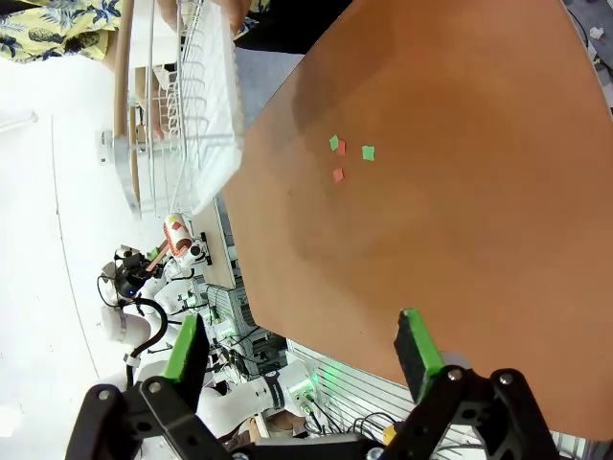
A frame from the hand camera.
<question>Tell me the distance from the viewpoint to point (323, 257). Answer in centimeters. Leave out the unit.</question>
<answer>68.2</answer>
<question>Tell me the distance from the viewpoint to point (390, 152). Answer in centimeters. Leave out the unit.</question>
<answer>45.2</answer>
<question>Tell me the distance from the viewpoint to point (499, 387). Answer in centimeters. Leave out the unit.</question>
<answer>9.7</answer>
